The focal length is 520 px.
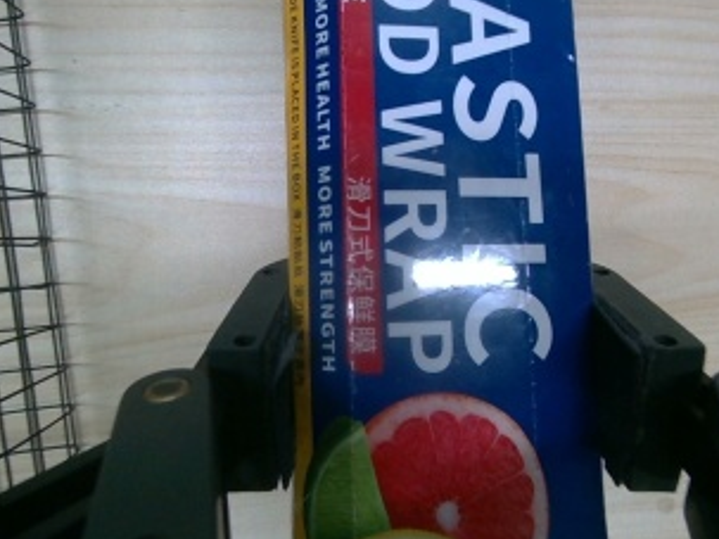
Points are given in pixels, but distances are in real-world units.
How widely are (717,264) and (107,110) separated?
207mm

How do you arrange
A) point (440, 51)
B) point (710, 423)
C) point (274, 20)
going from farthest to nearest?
point (274, 20)
point (440, 51)
point (710, 423)

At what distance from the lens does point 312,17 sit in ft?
0.30

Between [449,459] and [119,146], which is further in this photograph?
[119,146]

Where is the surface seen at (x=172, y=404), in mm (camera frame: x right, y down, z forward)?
(-24, 17, 67)

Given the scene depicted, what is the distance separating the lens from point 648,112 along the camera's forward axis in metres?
0.17

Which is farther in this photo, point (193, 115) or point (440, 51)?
point (193, 115)

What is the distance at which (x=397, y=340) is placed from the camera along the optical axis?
81 millimetres

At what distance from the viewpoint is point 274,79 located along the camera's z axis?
161 mm

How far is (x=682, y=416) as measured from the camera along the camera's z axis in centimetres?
7.2

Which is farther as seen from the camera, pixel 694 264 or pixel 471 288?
pixel 694 264

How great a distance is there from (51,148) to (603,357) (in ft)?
0.54

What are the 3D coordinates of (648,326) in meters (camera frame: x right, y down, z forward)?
(0.044, 0.009, 0.076)

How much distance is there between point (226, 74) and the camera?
160 mm

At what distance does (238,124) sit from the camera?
0.530 ft

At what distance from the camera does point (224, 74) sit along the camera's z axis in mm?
160

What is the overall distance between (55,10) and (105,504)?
16.0 centimetres

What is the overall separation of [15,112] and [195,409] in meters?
0.14

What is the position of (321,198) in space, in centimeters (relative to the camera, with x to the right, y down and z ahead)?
(-0.6, -1.2, 8.6)

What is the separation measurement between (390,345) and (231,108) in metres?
0.11

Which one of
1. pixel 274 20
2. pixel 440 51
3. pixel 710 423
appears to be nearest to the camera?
pixel 710 423

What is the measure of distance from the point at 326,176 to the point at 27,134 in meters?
0.12

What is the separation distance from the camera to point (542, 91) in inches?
3.54
